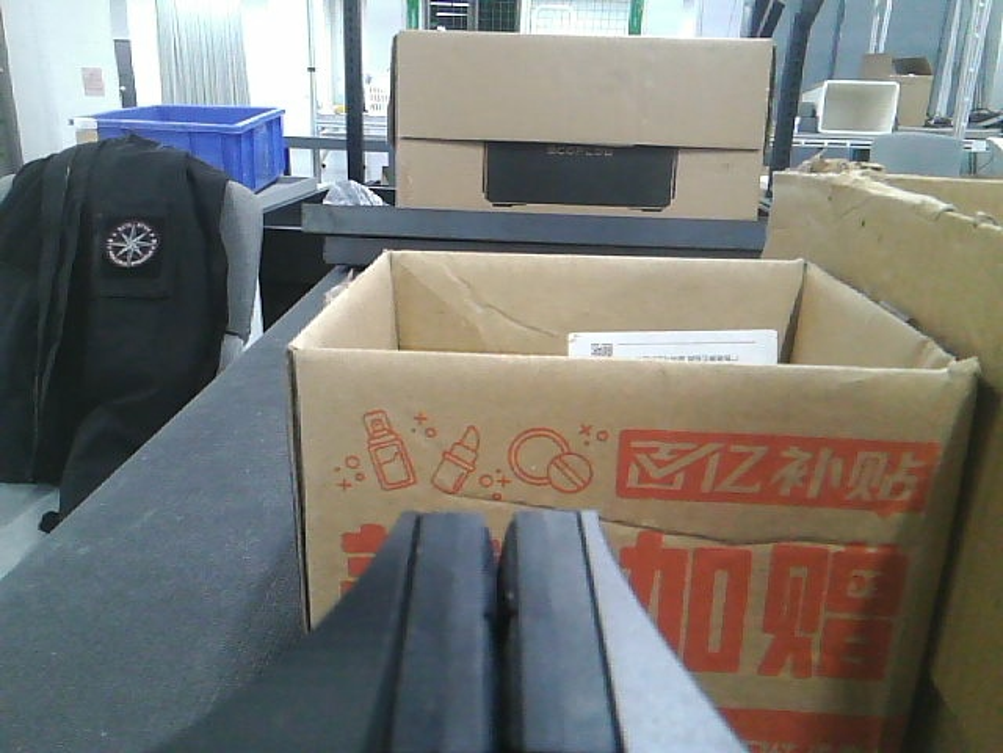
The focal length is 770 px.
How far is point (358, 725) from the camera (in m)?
0.062
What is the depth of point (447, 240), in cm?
90.4
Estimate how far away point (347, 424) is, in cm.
24.1
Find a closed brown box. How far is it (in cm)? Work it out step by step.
Location: (582, 126)
Edge pixels: (389, 119), (767, 130)
Apparent span = √((767 − 389)² + (130 − 119)²) = 378 px
Real span ≈ 44.2 cm
Depth = focal length × real span / apparent span = 770 × 44.2 / 378 = 90.0 cm
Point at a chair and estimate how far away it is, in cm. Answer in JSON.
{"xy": [126, 298], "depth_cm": 119.4}
